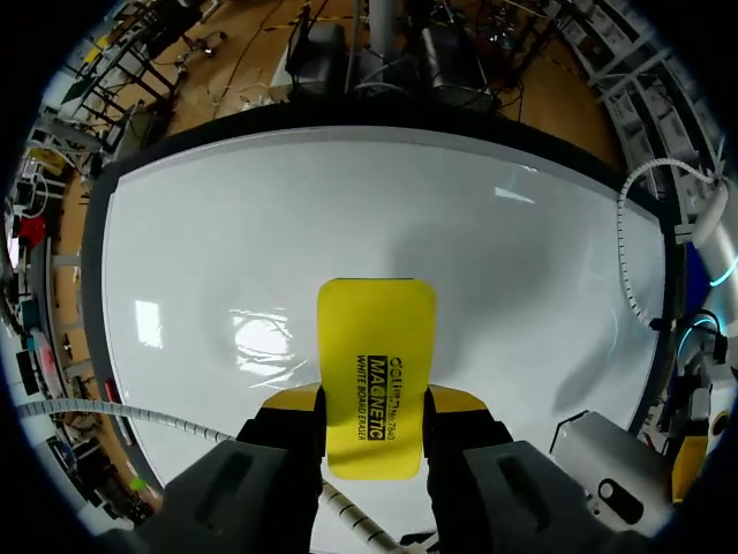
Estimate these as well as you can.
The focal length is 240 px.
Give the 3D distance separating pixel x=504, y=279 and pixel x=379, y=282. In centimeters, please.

Around 14cm

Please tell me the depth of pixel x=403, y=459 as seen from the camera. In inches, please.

Around 4in

